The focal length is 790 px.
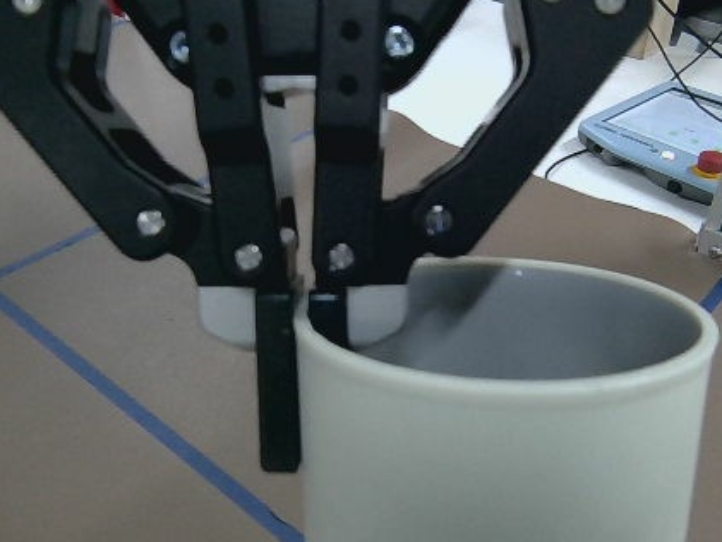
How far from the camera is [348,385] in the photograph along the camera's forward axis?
0.141 metres

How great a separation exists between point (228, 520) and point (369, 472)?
0.914ft

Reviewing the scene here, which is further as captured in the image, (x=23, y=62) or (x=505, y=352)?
(x=505, y=352)

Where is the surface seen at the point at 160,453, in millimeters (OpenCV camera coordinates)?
(-110, 100, 435)

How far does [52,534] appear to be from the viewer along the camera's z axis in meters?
0.393

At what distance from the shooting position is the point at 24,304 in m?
0.544

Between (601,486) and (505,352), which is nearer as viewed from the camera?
(601,486)

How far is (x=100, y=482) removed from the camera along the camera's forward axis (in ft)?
1.375

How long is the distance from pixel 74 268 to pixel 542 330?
1.528ft

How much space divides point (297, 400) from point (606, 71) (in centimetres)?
8.8

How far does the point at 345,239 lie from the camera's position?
154mm

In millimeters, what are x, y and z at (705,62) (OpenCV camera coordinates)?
(516, -312, 1180)

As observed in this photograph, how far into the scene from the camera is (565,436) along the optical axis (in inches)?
5.19

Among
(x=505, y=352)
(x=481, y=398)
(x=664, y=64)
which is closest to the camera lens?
(x=481, y=398)

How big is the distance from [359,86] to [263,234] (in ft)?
0.112

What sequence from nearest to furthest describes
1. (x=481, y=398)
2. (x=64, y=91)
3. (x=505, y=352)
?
(x=481, y=398) → (x=64, y=91) → (x=505, y=352)

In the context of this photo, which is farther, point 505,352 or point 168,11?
point 505,352

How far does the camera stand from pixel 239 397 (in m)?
0.470

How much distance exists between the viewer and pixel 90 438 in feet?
1.461

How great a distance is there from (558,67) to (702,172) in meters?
0.767

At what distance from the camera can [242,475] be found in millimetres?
421

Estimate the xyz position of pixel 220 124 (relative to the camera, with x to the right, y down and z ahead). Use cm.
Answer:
(-2.6, -2.7, 14.8)
